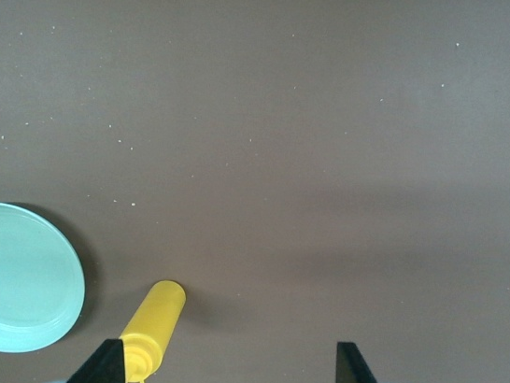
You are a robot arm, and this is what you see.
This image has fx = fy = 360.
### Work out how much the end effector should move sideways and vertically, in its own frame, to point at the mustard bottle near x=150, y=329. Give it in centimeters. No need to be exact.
9 centimetres to the left, 7 centimetres down

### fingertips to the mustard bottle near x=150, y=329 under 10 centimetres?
nope

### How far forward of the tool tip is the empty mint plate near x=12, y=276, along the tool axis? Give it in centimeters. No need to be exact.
29 centimetres

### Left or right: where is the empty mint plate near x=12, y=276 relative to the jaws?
left

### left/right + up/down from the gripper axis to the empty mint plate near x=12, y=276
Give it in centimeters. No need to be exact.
30 centimetres to the left, 5 centimetres down

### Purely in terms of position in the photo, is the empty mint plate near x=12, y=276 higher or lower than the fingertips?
higher

